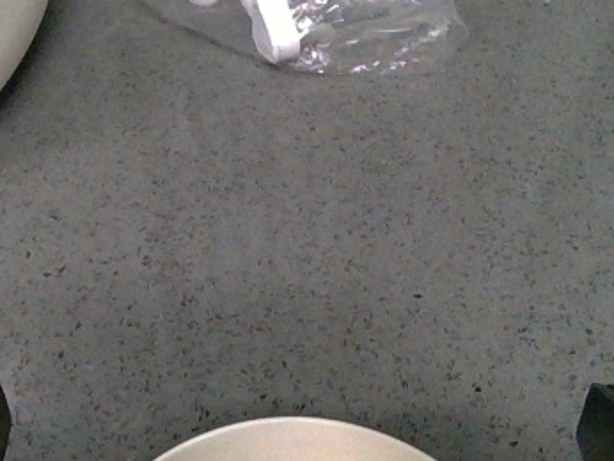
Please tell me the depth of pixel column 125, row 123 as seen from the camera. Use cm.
34.7 cm
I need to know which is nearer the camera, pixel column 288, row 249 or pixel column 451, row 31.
pixel column 288, row 249
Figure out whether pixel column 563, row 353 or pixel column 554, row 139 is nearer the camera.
pixel column 563, row 353
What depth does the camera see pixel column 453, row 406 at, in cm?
24.2 cm
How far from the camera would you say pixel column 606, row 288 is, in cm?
28.1 cm
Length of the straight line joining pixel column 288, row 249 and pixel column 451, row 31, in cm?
16.2 cm
